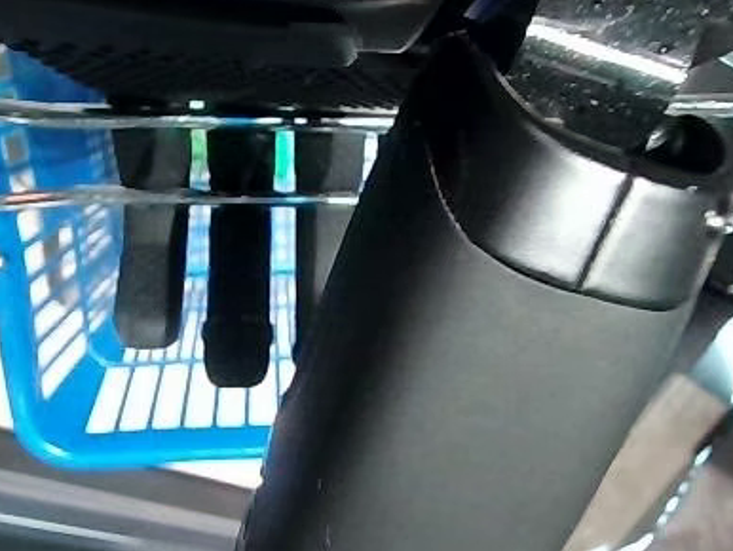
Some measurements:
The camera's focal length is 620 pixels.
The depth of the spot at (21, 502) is 22.4in.
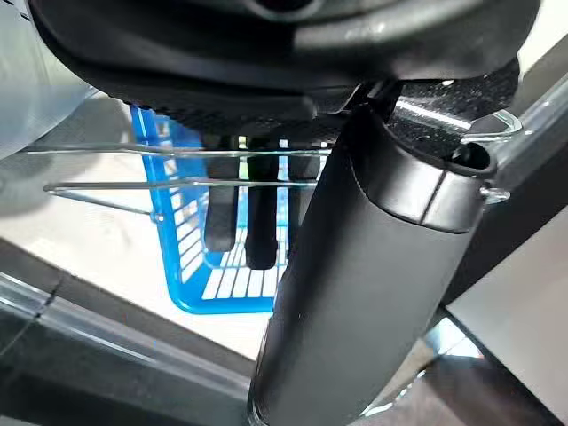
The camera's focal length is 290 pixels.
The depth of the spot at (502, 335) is 25.7in.
